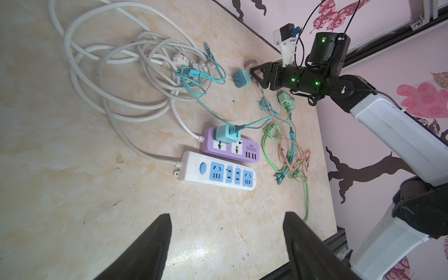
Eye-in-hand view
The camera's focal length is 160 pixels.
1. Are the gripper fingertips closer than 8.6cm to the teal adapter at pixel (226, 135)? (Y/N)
N
